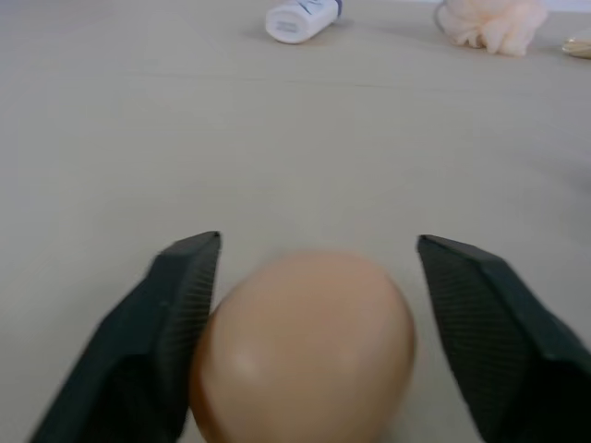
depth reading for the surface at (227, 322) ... 74 millimetres
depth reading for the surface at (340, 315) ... 74 millimetres
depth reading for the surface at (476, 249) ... 82 millimetres
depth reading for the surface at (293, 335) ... 70 millimetres
